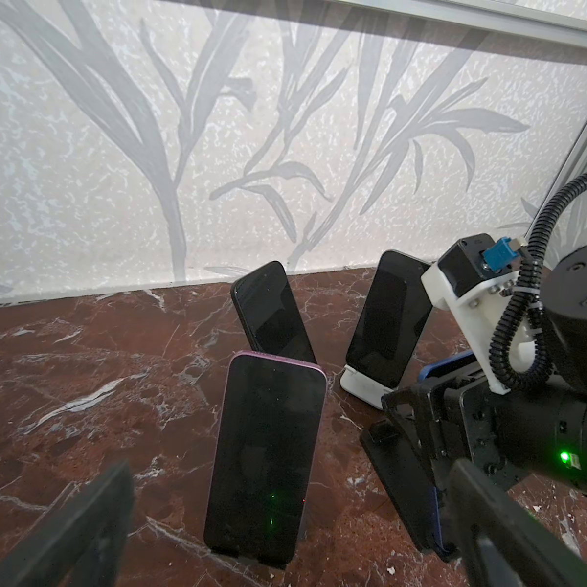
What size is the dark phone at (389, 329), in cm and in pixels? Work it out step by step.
True size ≈ 14.4 cm
Edges: (372, 378), (415, 258)
Apparent size = sqrt((415 - 372)^2 + (378 - 258)^2) = 127 px
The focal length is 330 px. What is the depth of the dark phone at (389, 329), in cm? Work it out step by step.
Distance = focal length * true size / apparent size = 330 * 14.4 / 127 = 37.4 cm
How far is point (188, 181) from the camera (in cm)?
49.6
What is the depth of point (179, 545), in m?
0.278
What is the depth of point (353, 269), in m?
0.637
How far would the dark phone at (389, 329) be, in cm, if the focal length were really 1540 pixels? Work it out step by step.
Distance = focal length * true size / apparent size = 1540 * 14.4 / 127 = 174.6 cm
